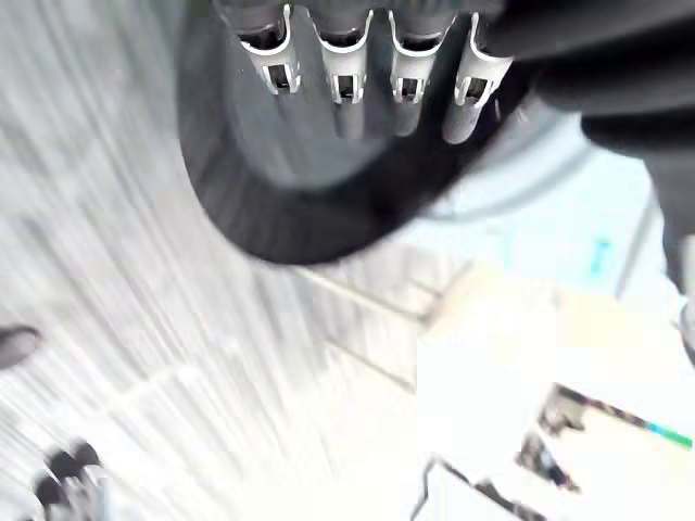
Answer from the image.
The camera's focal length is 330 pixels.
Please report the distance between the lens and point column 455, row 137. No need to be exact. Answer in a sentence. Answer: The depth is 14 cm.
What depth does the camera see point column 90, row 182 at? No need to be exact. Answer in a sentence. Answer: It's about 54 cm away.
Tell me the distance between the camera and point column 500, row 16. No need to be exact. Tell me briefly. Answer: Maybe 8 cm.
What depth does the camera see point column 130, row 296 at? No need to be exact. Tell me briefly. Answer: Estimated at 60 cm.
